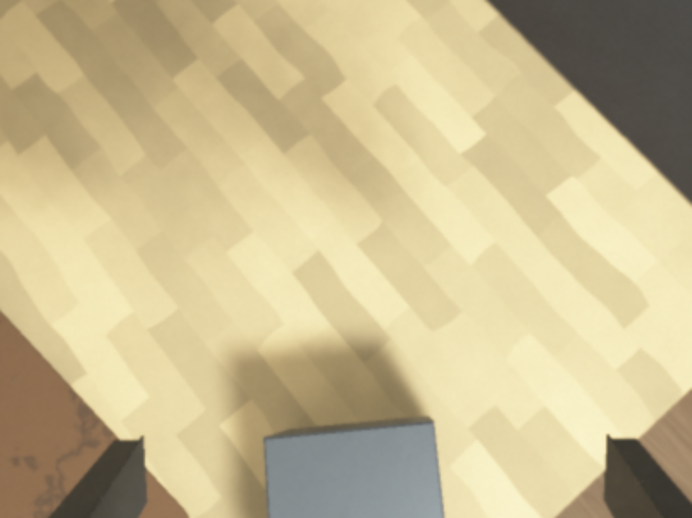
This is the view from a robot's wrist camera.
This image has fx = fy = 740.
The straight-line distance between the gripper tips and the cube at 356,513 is 0.09 m.
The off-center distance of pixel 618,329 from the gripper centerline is 0.10 m right.
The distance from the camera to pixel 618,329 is 0.30 m.
